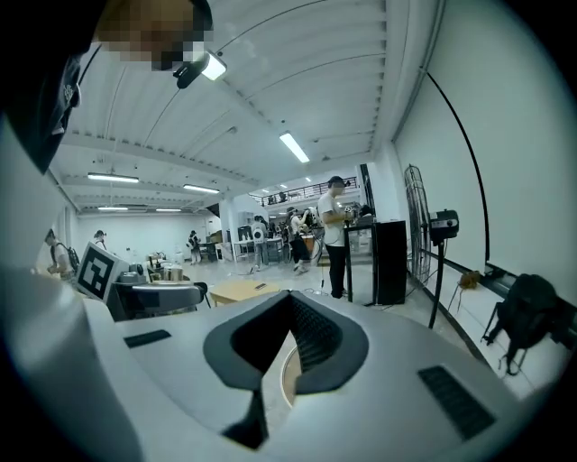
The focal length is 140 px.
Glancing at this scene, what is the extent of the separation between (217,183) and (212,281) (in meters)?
3.128

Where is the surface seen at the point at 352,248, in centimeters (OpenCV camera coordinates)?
(69.6, 25.2, 142.3)

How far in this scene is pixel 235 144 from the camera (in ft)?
7.902

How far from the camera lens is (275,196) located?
4940mm

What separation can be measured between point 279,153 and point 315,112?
1.422 m

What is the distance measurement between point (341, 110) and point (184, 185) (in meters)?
4.127

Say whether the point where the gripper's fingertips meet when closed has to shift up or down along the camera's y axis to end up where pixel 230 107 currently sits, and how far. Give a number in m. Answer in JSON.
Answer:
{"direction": "up", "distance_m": 1.727}

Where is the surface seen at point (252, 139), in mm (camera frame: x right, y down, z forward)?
(-731, -1688, 2340)

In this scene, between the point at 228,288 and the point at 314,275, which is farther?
the point at 314,275

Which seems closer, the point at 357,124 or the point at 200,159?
the point at 357,124

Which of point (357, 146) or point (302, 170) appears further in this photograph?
point (302, 170)

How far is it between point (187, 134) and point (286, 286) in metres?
3.295

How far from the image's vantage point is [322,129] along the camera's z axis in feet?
7.371

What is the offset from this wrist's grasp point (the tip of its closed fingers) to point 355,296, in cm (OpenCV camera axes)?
(79.9, 80.3, 134.4)

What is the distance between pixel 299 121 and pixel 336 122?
2.240ft

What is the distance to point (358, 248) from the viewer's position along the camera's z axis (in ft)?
4.703

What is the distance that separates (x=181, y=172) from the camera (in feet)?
9.672

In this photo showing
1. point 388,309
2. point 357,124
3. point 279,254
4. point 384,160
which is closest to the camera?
point 388,309

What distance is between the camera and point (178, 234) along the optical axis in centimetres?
467.1

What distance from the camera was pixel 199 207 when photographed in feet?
15.987

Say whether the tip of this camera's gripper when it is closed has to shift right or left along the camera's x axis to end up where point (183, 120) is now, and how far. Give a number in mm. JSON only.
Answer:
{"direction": "left", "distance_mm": 1598}

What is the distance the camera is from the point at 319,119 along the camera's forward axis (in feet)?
6.452

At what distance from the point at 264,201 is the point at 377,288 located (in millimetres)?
4462

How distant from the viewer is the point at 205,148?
227.5 cm

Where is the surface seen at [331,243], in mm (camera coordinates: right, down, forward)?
(509, 214, 1642)

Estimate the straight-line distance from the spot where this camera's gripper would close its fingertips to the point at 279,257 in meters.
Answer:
4.551

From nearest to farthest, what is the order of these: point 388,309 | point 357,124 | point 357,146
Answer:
1. point 388,309
2. point 357,124
3. point 357,146
